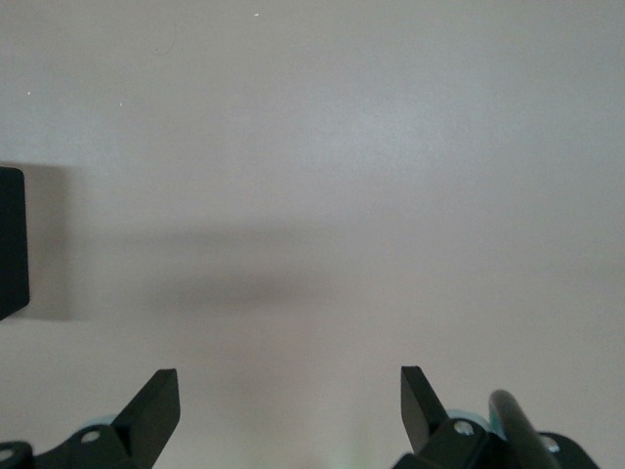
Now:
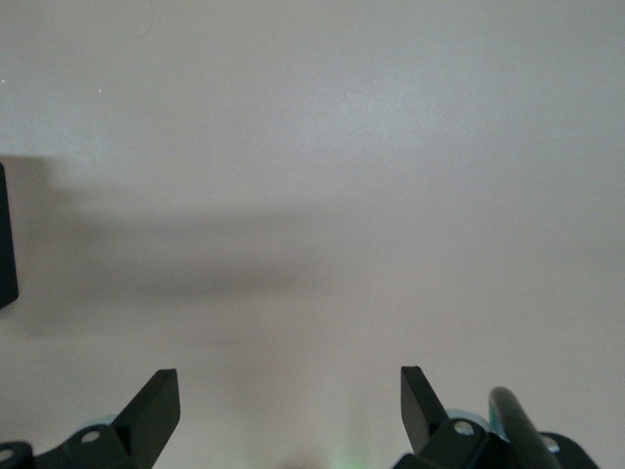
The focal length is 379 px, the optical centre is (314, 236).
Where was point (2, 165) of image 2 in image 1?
[22, 173]
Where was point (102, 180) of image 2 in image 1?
[118, 190]
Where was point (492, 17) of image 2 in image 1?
[499, 46]
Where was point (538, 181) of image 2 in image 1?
[541, 202]
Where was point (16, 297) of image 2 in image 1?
[27, 302]
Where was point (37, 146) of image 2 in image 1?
[57, 155]
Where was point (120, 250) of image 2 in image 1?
[132, 259]
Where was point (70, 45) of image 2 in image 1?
[95, 61]
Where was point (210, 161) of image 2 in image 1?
[224, 175]
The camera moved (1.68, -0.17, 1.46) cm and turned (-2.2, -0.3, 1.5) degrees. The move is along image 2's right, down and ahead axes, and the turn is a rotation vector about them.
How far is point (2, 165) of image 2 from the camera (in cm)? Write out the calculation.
In image 1: (22, 173)
Lens distortion: small
With the camera's turn undone = (22, 173) rotated by (2.2, 0.3, -1.5) degrees = (21, 166)
Parallax in x = 21 - 2 = 19 px
Pixels from centre = 21 - 314 = -293 px
Depth = (focal length · move right - pixels from centre · move ahead) / parallax = (379 · 1.68 - (-293) · 1.46) / 19 = (636.72 - (-427.78)) / 19 = 1064.5 / 19 = 56.0 cm
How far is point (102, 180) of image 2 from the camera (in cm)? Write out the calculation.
In image 1: (118, 190)
Lens distortion: small
With the camera's turn undone = (118, 190) rotated by (2.2, 0.3, -1.5) degrees = (118, 180)
Parallax in x = 118 - 102 = 16 px
Pixels from centre = 118 - 314 = -196 px
Depth = (focal length · move right - pixels from centre · move ahead) / parallax = (379 · 1.68 - (-196) · 1.46) / 16 = (636.72 - (-286.16)) / 16 = 922.88 / 16 = 57.7 cm
